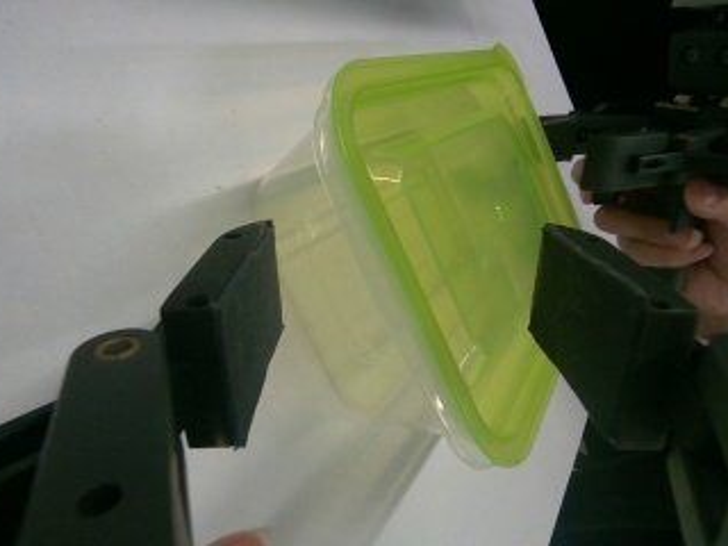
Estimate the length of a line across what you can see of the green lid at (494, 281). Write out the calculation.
Physical size ~ 10.9 cm
Edge pixels: (409, 57), (543, 410)
Apparent size = sqrt((543 - 409)**2 + (410 - 57)**2) = 378 px
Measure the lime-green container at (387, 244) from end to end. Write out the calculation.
Physical size ~ 10.4 cm
Edge pixels: (365, 60), (500, 466)
Apparent size = sqrt((500 - 365)**2 + (466 - 60)**2) = 428 px
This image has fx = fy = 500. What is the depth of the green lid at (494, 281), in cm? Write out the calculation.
Depth = focal length * physical size / apparent size = 500 * 10.9 / 378 = 14.4 cm
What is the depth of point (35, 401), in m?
0.09
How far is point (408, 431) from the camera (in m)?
0.17
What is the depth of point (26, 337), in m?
0.09
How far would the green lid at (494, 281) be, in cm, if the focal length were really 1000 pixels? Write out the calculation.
Depth = focal length * physical size / apparent size = 1000 * 10.9 / 378 = 28.8 cm
